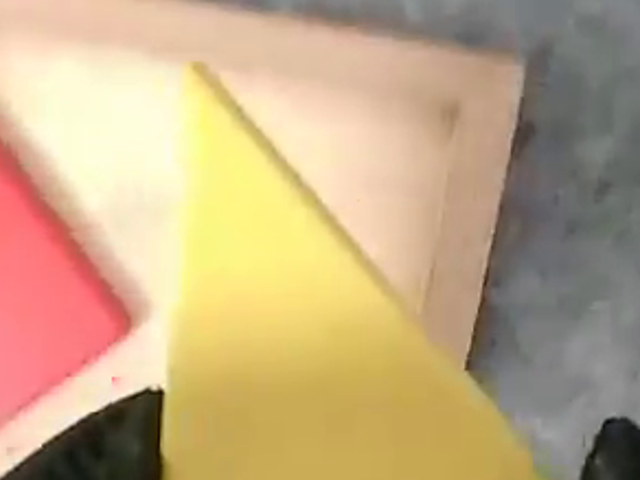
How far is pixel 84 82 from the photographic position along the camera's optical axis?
188 mm

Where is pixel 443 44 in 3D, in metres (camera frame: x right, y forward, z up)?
(0.023, 0.192, 0.037)

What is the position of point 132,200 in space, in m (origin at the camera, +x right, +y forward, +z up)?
(-0.036, 0.191, 0.008)

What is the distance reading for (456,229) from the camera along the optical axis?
0.190 meters

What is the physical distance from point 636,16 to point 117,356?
0.119 meters

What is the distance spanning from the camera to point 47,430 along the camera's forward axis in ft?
0.649

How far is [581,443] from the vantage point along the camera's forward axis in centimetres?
20.4

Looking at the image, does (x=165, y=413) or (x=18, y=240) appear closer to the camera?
(x=165, y=413)

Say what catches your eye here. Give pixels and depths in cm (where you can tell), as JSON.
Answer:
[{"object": "yellow triangle", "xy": [272, 406]}, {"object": "tray", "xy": [483, 174], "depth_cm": 18.7}]

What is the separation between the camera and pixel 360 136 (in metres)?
0.191

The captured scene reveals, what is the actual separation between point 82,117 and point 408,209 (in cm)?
6.5

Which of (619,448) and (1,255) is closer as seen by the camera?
(619,448)

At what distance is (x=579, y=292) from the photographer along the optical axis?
200 millimetres

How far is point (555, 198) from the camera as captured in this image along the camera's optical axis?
19.7cm

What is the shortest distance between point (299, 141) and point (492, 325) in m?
0.053

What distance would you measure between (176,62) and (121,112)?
0.047 feet

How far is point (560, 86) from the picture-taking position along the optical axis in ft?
0.638

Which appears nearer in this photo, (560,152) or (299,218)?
(299,218)
